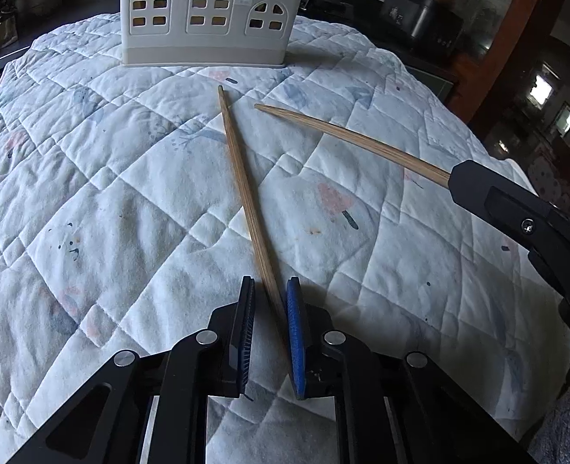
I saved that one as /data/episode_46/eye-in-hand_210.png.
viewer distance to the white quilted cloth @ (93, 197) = 130 millimetres.
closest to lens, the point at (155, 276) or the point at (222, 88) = The point at (155, 276).
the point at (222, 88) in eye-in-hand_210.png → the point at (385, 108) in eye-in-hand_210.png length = 191 millimetres.
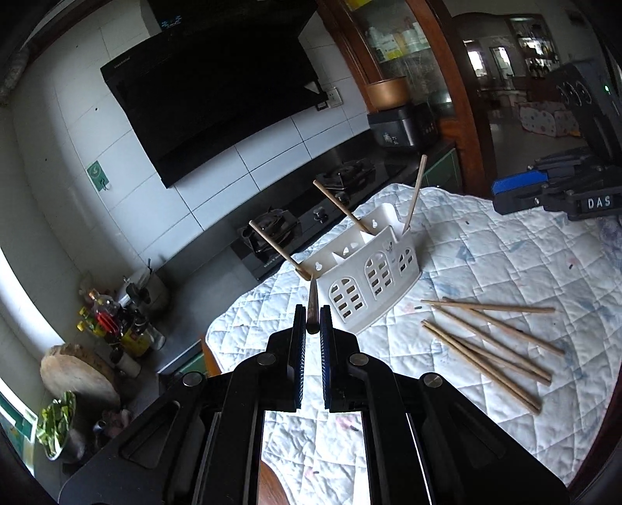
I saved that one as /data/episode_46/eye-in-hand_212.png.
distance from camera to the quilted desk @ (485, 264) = 361 millimetres.
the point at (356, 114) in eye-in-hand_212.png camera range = 1269 millimetres.
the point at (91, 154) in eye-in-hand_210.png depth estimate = 146 millimetres.
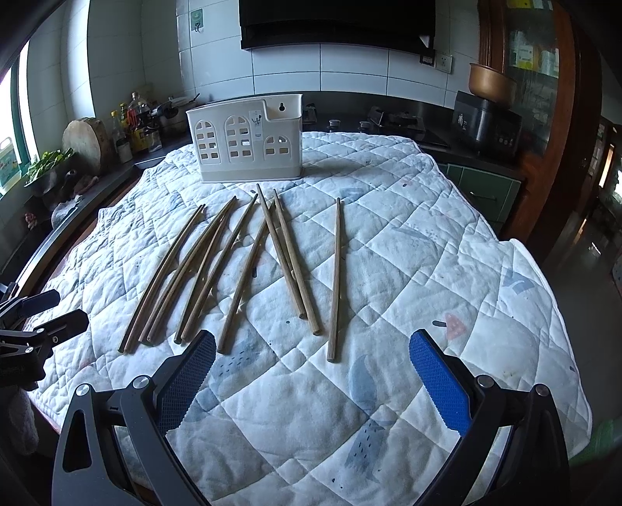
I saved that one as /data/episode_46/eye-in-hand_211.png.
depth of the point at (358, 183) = 379 millimetres.
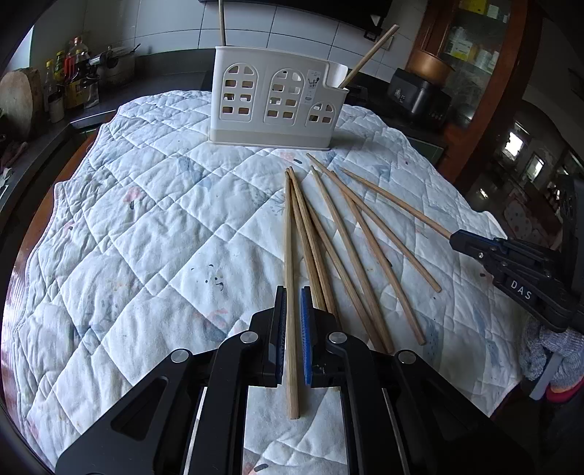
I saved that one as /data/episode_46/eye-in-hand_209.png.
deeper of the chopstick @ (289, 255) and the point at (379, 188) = The point at (379, 188).
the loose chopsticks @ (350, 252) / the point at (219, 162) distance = 194 millimetres.
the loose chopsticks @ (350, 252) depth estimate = 207 millimetres.
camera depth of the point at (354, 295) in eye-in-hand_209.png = 177 millimetres.
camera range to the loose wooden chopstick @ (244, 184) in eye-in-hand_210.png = 158 millimetres.
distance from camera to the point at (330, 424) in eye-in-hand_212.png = 275 millimetres.
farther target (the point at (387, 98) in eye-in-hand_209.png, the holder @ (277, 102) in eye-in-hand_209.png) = The point at (387, 98) in eye-in-hand_209.png.
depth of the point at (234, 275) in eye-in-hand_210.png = 130 millimetres.
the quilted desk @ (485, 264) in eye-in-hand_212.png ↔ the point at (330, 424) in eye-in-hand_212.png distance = 378 millimetres.
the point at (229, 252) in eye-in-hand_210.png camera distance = 136 millimetres.
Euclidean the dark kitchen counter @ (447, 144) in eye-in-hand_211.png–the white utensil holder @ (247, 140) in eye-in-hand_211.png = 756 millimetres.
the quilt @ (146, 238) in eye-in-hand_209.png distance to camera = 172 millimetres.
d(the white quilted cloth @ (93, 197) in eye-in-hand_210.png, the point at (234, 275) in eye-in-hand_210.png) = 97 millimetres.
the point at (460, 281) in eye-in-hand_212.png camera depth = 368 millimetres.
